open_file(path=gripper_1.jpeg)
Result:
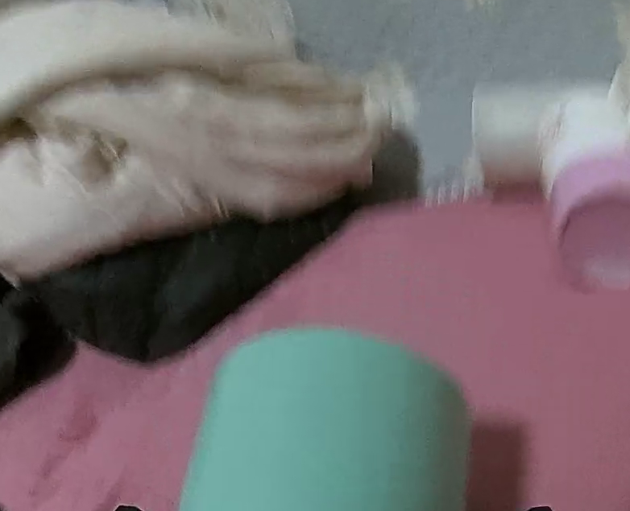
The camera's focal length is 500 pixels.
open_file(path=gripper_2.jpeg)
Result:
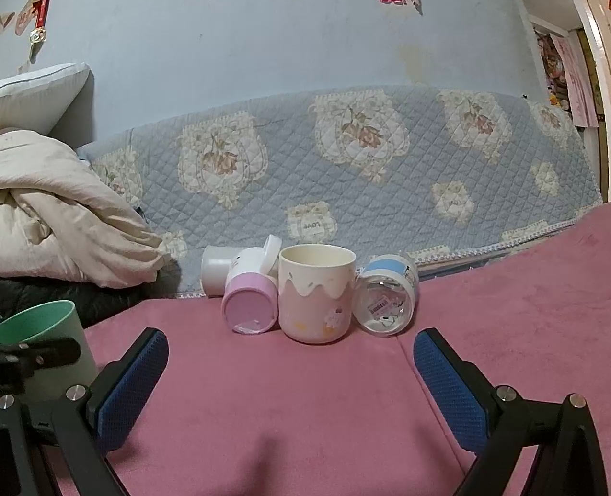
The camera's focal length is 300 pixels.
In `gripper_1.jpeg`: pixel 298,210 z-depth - 39.2 cm
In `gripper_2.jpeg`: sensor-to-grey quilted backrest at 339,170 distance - 55.6 cm
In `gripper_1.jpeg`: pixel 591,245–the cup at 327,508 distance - 19.3 cm
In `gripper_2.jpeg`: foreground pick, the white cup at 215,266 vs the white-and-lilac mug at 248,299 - the white-and-lilac mug
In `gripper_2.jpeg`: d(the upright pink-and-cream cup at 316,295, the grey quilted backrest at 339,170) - 33.7 cm
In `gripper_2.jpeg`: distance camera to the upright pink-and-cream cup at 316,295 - 28.6 cm
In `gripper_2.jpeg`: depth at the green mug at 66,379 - 13.4 cm
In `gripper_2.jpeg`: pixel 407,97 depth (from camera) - 54.8 cm
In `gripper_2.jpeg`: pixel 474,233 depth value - 51.6 cm
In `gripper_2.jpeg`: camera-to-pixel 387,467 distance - 14.8 cm
